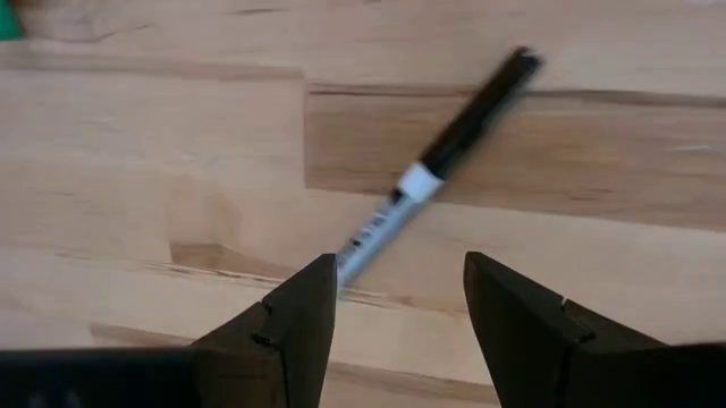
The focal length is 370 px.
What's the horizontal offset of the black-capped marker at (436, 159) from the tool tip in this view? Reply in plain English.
Close to 1.3 centimeters to the right.
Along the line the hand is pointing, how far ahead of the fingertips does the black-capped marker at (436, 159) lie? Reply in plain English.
Looks like 3.3 centimeters.
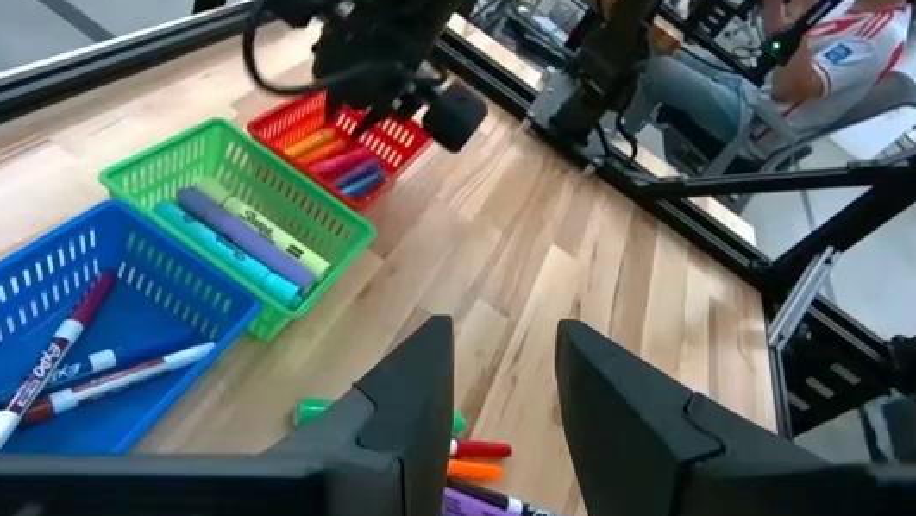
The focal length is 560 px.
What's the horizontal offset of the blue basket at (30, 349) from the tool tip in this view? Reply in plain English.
Close to 25.4 centimeters to the left.
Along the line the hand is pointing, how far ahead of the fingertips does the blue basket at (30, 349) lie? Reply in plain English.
Looks like 17.4 centimeters.
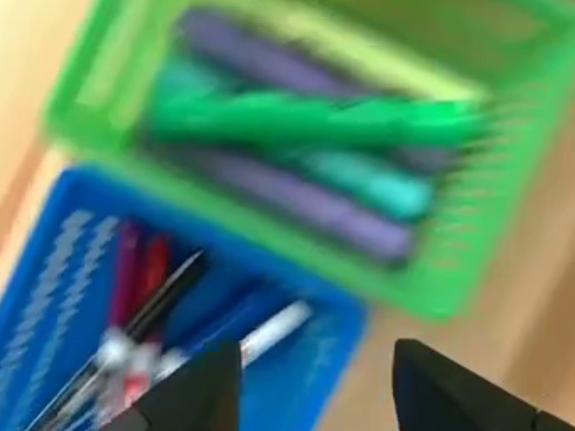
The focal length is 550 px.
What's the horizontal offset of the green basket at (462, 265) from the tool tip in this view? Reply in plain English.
Close to 5.2 centimeters to the right.
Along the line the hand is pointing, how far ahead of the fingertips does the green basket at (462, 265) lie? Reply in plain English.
Looks like 7.6 centimeters.
